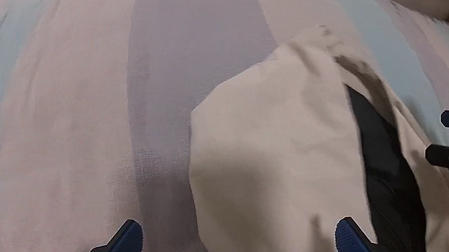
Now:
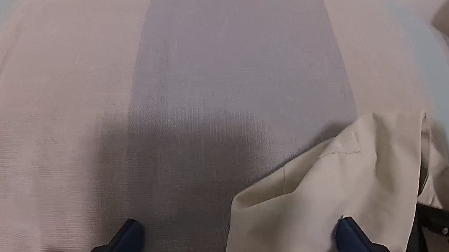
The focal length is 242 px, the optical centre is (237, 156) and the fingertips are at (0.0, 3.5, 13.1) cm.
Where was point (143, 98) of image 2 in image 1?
[135, 105]
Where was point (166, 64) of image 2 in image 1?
[149, 76]
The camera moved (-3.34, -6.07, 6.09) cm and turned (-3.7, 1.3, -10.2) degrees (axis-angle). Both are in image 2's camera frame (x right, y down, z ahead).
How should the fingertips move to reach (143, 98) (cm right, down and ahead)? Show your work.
Match in image 1: (135, 105)
Lens distortion: too large to triangulate
Estimated depth ≈ 12.4 cm
Right of the camera ≈ -5.2 cm
Down from the camera ≈ -3.2 cm
From the fingertips = (right, down, depth) - fingertips = (-5.2, -3.2, 12.4) - (0.0, 3.5, 13.1) = (-5.2, -6.7, -0.7) cm
Would closing now pinch that exact spot? no
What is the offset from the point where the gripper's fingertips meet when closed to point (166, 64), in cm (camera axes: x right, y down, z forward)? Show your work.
Match in image 1: (149, 76)
Lens distortion: too large to triangulate
Estimated depth ≈ 13.0 cm
Right of the camera ≈ -4.2 cm
Down from the camera ≈ -5.4 cm
From the fingertips = (right, down, depth) - fingertips = (-4.2, -5.4, 13.0) - (0.0, 3.5, 13.1) = (-4.2, -8.9, -0.1) cm
Would closing now pinch that exact spot? no
